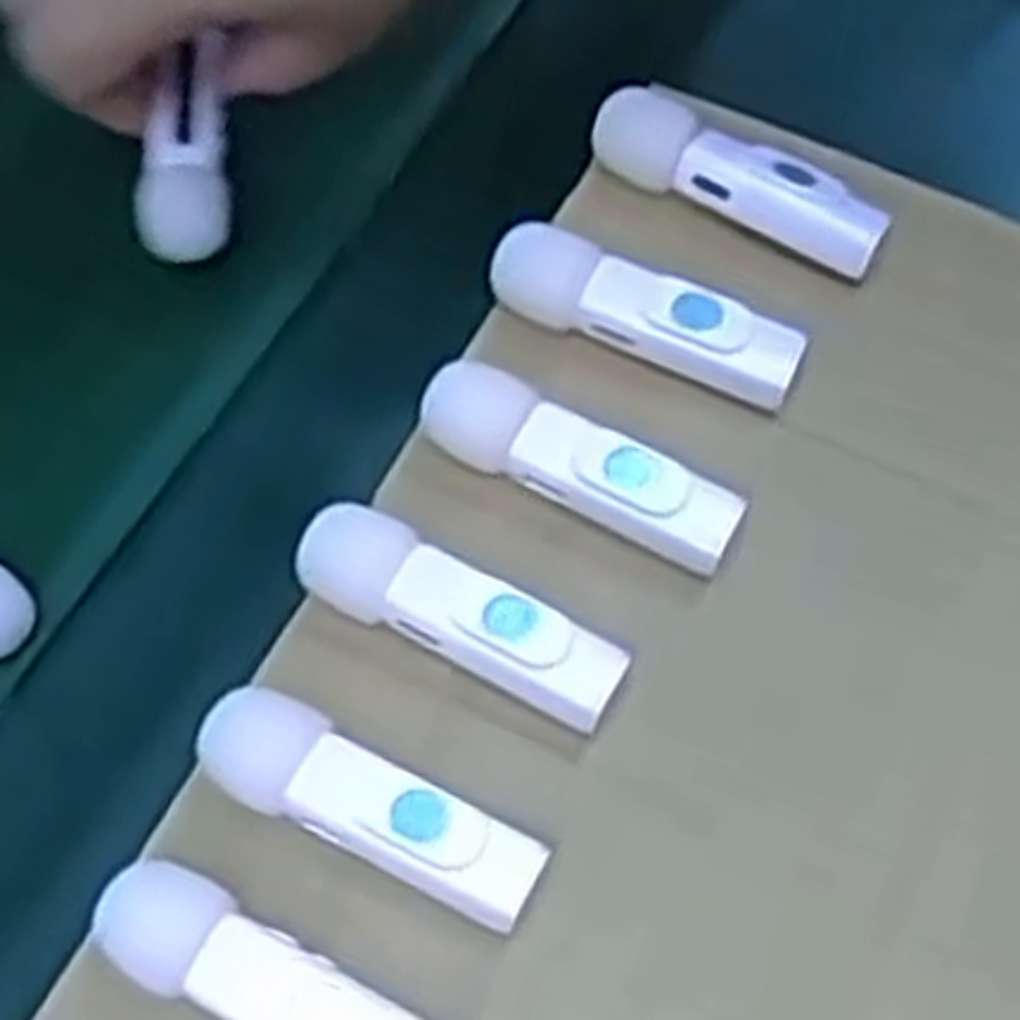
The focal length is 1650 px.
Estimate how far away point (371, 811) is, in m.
0.28
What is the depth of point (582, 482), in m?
0.31
